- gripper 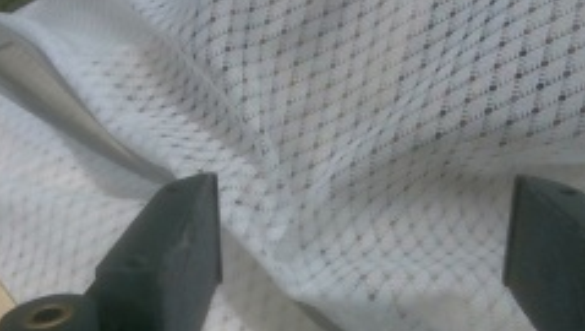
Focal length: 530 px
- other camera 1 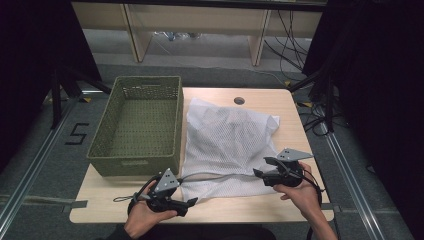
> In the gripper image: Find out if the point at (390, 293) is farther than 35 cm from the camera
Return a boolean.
false
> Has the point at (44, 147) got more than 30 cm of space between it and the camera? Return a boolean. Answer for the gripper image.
false
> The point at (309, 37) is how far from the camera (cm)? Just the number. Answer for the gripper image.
17.7
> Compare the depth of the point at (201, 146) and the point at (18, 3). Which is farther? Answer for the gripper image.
point at (18, 3)
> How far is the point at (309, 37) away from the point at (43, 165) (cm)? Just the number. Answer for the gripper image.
12.9
